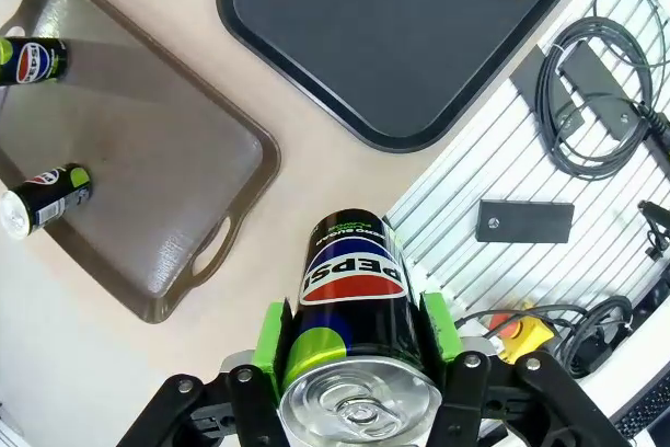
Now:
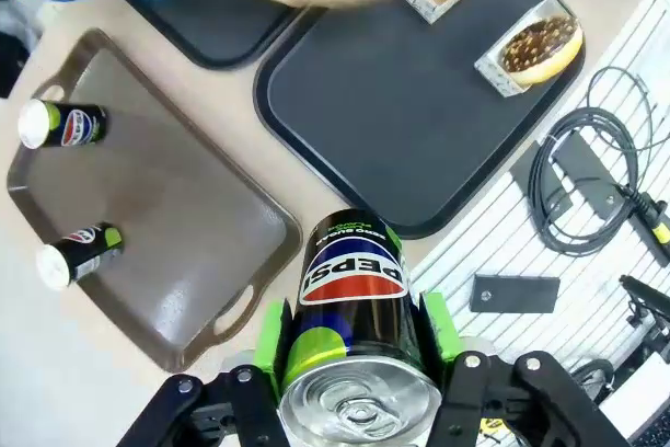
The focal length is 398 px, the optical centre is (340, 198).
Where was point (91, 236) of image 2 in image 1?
[54, 177]
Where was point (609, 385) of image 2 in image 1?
[627, 324]
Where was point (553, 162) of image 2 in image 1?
[560, 75]
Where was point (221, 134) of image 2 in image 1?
[186, 50]
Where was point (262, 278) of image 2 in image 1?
[239, 209]
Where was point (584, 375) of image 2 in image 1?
[601, 313]
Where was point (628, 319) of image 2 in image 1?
[647, 251]
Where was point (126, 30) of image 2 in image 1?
out of view
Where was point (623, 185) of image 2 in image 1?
[638, 103]
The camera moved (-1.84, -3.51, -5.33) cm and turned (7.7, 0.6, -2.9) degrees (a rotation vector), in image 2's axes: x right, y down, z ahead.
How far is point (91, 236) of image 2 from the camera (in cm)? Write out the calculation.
Same point in image 1: (54, 177)
Lens distortion: too large to triangulate
Depth by eye ≈ 40.0 cm
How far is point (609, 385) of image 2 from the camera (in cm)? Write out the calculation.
Same point in image 1: (627, 324)
Lens distortion: too large to triangulate
Depth by eye ≈ 58.3 cm
